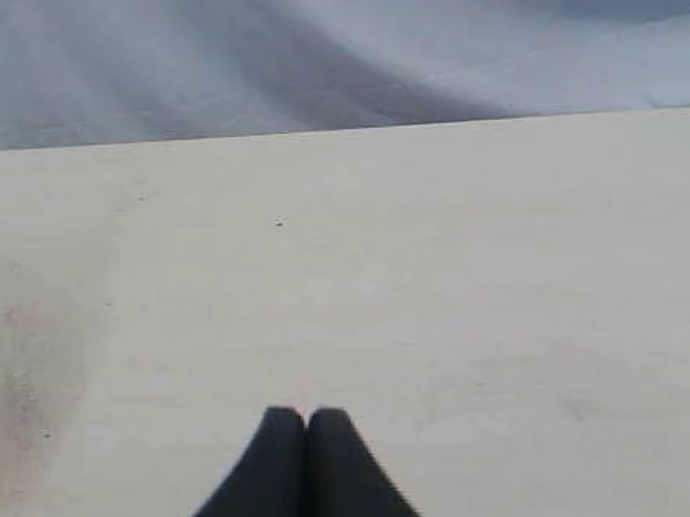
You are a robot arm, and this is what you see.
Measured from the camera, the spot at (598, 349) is 41.3 centimetres away.
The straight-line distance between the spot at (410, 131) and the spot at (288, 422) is 57.5 centimetres.
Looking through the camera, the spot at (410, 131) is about 66.6 centimetres away.
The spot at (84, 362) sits 42.5 centimetres from the camera.
